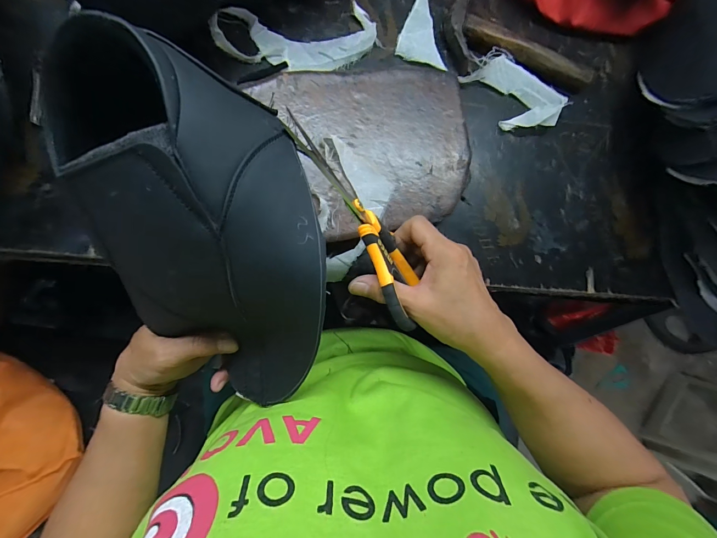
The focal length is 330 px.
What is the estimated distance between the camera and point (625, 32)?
0.418 m

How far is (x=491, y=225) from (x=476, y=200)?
0.033 meters

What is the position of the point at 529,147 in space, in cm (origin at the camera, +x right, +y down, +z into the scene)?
(20.4, -14.4, 39.1)

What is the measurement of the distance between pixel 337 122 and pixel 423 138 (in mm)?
93

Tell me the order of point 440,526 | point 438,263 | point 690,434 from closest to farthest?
1. point 440,526
2. point 438,263
3. point 690,434

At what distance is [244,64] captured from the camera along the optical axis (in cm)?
34.6

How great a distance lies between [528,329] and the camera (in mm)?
794

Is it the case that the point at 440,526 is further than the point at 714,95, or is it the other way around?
the point at 714,95

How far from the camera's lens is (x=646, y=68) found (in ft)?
1.300

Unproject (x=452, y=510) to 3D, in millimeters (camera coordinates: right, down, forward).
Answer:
(50, 128, 175)

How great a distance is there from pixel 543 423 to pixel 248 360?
0.249m

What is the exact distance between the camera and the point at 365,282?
26.8 centimetres

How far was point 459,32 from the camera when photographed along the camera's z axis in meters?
0.365

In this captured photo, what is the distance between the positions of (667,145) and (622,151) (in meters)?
0.041

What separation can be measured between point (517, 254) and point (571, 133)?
0.570 ft

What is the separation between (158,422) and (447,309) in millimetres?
280

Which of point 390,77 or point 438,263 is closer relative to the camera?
point 438,263

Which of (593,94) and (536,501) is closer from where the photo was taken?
(536,501)

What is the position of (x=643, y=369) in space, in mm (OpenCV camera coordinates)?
(1013, 358, 1171)

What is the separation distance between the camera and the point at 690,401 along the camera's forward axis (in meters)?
1.120

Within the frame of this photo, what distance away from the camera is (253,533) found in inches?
6.40

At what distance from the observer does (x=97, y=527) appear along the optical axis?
0.860 ft

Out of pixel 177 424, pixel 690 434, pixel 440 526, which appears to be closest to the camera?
pixel 440 526
